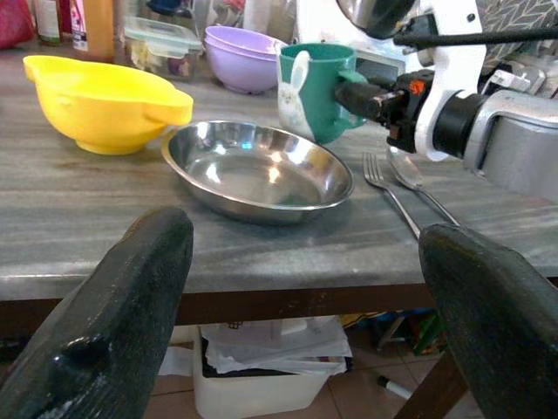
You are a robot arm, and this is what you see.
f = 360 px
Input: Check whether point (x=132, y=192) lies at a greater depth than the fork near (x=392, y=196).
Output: No
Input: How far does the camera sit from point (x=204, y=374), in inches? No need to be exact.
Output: 27 inches or so.
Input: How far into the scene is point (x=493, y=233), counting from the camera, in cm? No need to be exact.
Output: Depth: 35 centimeters.
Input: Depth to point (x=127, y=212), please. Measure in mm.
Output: Estimated at 250 millimeters.
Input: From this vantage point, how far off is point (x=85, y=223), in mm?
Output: About 232 millimeters from the camera.
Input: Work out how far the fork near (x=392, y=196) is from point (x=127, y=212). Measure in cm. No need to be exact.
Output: My estimate is 25 centimeters.
